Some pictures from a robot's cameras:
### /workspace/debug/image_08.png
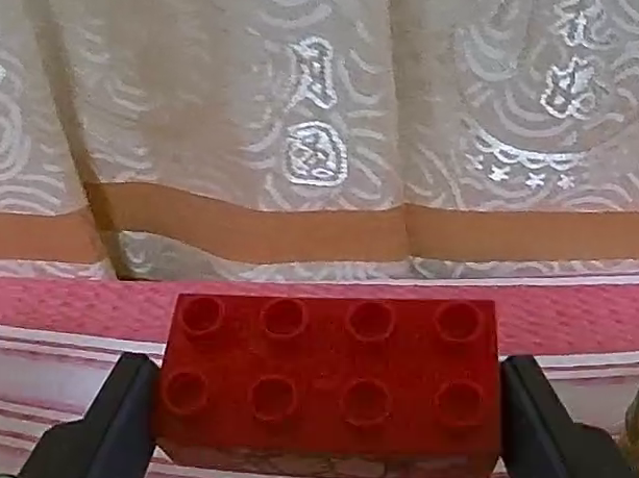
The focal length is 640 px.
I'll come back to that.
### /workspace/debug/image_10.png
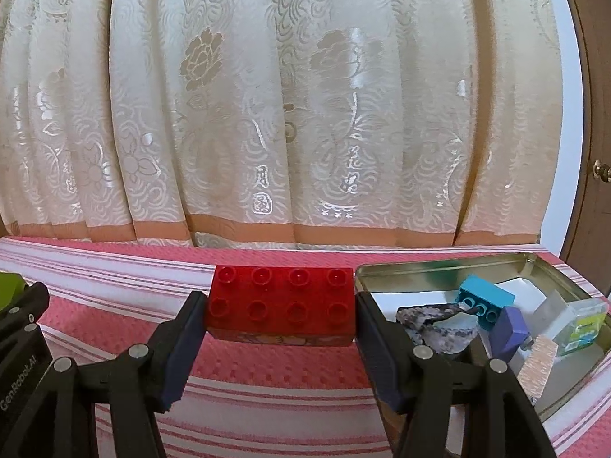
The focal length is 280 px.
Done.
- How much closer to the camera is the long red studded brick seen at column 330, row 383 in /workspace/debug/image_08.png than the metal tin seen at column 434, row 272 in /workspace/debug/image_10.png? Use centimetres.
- 16.0 cm.
